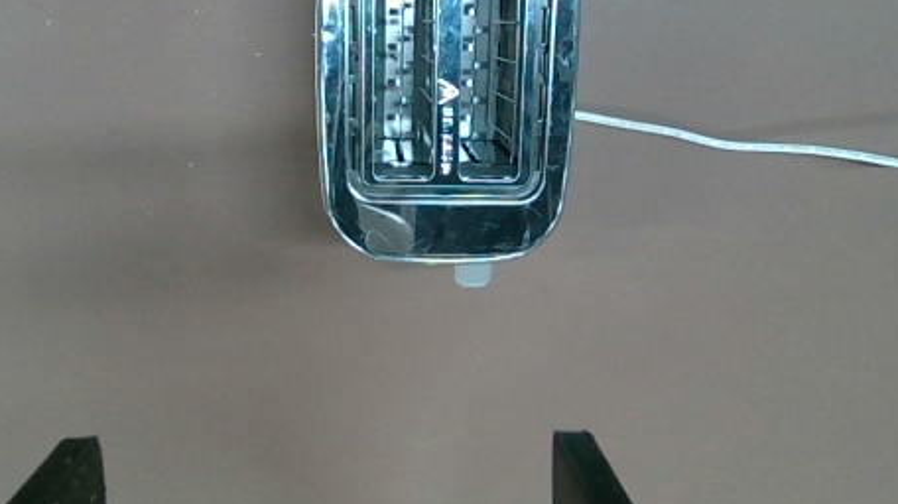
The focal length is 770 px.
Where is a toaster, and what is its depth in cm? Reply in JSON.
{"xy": [446, 48], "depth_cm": 44.7}
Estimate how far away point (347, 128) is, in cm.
45.7
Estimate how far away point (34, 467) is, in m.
0.698
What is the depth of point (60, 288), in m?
0.666
